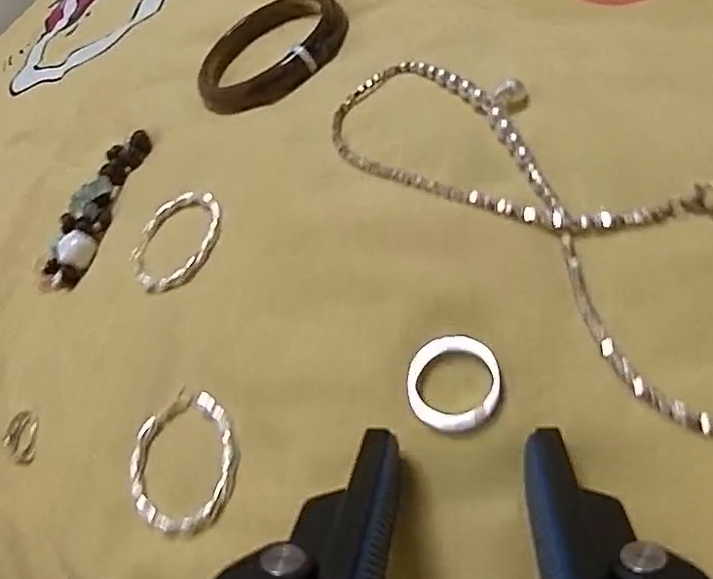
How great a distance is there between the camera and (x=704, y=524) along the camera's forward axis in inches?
3.67

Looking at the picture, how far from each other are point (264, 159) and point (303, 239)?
4.9cm

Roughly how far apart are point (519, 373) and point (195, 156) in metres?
0.17

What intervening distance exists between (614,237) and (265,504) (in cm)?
10.7

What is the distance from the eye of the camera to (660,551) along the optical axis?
2.80 inches

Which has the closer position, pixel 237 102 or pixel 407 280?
pixel 407 280

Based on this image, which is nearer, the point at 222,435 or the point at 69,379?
the point at 222,435

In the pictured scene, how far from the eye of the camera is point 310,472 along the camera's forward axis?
0.14m

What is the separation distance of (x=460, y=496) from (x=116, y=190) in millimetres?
210

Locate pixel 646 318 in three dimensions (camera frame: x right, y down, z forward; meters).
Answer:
(0.064, 0.006, 0.121)

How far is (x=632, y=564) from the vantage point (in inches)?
2.76

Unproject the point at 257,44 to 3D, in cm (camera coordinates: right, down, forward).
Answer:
(-5.1, -11.7, 27.0)

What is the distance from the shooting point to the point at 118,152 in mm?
264

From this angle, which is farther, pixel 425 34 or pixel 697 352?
pixel 425 34

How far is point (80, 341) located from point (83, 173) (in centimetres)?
11.3

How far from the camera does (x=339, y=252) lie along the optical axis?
0.556ft

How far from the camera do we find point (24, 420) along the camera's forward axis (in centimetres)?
20.5

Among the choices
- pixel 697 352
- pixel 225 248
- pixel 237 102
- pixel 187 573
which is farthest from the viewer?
pixel 237 102

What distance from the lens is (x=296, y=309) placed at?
0.542ft

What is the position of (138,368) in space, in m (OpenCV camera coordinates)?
(-0.072, 0.025, 0.185)

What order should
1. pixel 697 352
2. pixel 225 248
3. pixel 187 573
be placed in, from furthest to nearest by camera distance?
pixel 225 248
pixel 187 573
pixel 697 352

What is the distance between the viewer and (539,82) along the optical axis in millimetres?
174
